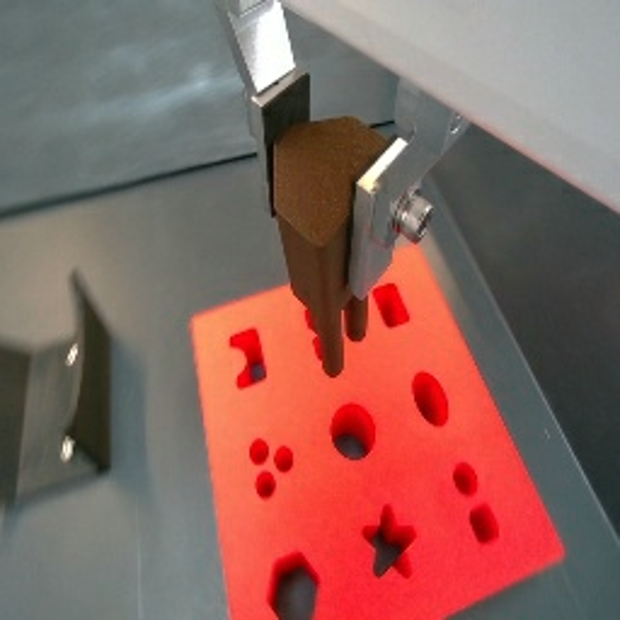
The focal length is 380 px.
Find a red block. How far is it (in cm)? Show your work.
Pixel: (408, 451)
Opposite edges: (217, 498), (494, 411)
Size in the image = sqrt((494 - 217)^2 + (498 - 411)^2) = 290 px
True size: about 22.2 cm
Depth = focal length * true size / size in the image = 380 * 22.2 / 290 = 29.1 cm
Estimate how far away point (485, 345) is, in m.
0.385
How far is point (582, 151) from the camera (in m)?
0.060
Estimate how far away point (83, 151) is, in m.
0.480
